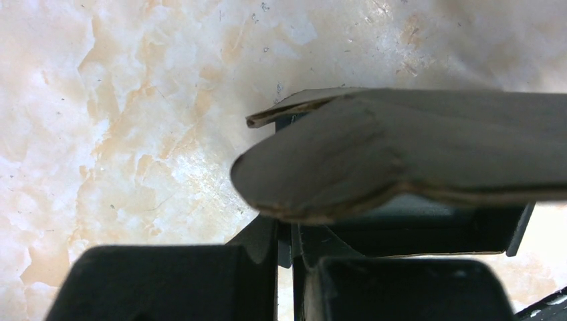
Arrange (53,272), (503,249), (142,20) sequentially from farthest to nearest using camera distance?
(53,272), (503,249), (142,20)

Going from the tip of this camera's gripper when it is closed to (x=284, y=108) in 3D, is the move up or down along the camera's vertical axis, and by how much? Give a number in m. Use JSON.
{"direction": "up", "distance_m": 0.045}

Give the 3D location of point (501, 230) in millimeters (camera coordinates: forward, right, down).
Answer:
(161, 121, 39)

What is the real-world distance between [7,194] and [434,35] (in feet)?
0.834

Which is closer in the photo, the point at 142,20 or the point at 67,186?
the point at 142,20

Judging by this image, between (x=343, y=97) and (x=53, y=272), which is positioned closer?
(x=343, y=97)

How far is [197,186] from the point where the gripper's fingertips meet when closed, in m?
0.057

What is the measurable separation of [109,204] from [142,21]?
0.106 meters

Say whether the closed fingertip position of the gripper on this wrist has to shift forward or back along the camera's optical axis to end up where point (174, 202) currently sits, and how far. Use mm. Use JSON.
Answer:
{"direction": "forward", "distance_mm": 23}

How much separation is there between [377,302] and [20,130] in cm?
20.3

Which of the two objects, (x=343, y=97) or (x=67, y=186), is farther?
(x=67, y=186)

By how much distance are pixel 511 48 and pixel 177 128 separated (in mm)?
179

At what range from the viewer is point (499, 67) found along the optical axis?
14.9 centimetres

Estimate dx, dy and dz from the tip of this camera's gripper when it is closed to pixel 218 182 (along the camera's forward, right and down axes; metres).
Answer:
(0.019, -0.041, -0.006)

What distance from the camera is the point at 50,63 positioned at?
0.145m

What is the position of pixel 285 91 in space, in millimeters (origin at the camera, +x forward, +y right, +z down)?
(151, -1, -36)

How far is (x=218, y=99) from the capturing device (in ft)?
0.499

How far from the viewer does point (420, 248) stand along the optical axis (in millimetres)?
166

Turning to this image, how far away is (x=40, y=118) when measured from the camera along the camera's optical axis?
15.4 centimetres

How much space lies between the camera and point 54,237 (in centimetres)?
17.9

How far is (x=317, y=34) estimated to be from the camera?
142mm

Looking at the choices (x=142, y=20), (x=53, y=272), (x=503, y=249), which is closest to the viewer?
(x=142, y=20)

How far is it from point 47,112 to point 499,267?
29.2 centimetres

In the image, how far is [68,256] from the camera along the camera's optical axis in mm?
184

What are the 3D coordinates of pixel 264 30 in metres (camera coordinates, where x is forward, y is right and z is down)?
(0.141, -0.012, -0.064)

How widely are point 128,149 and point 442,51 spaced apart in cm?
17.6

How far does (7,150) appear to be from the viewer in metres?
0.160
